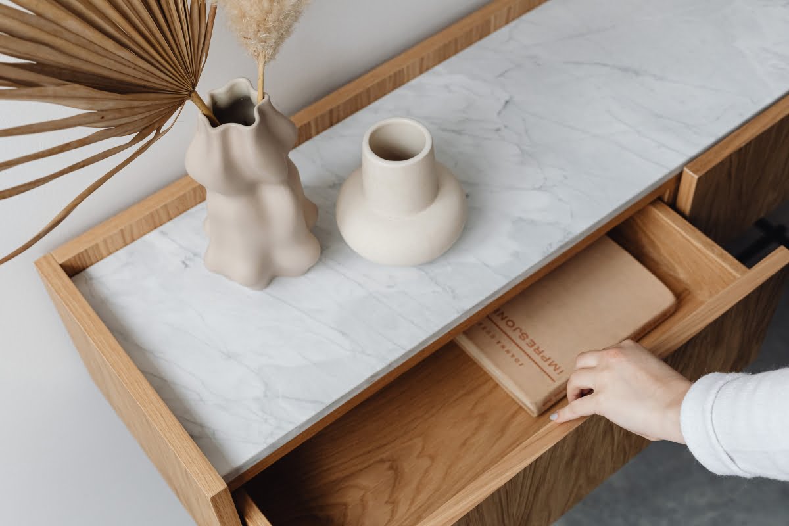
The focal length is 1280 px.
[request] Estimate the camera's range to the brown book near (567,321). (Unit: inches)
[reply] around 52.2 in
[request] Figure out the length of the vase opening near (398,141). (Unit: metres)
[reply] around 0.056 m
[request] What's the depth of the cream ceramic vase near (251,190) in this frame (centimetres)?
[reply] around 114.8 cm
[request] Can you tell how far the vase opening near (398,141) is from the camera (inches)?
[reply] around 46.9 in
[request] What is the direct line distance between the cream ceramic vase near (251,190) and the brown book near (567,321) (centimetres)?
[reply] around 37.5 cm
